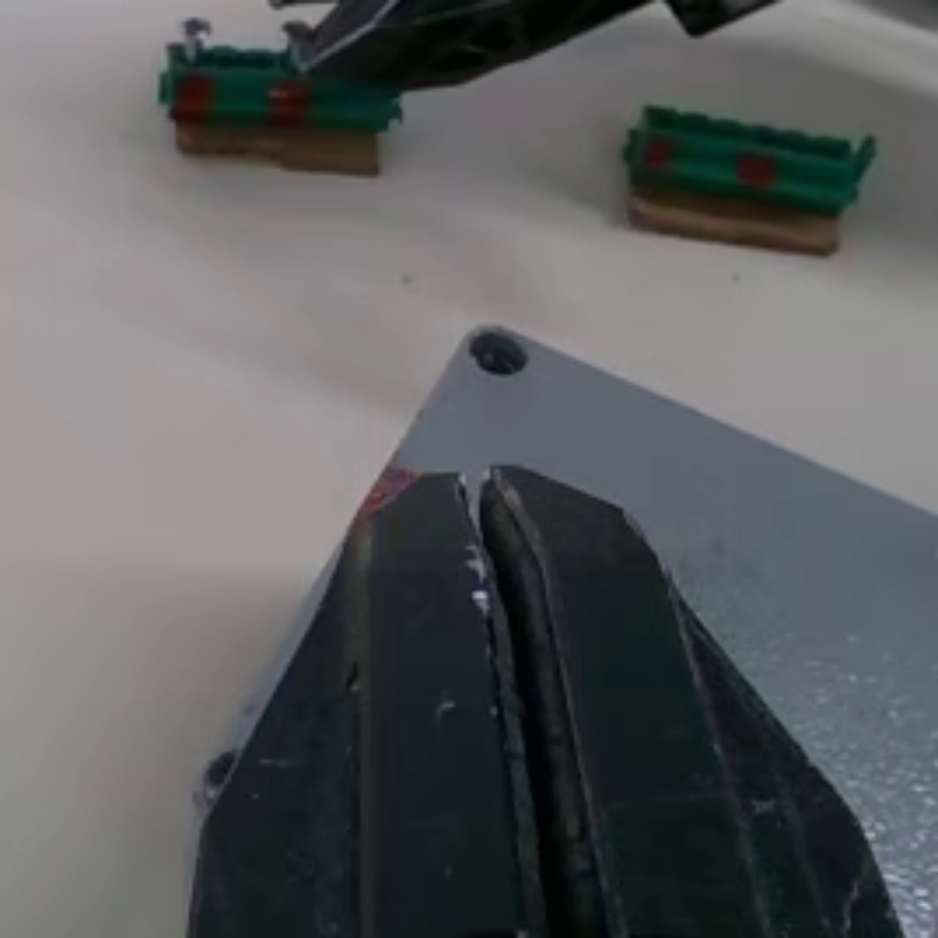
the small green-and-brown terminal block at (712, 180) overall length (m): 0.044
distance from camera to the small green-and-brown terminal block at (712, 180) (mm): 261
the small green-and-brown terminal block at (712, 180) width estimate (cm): 2.3
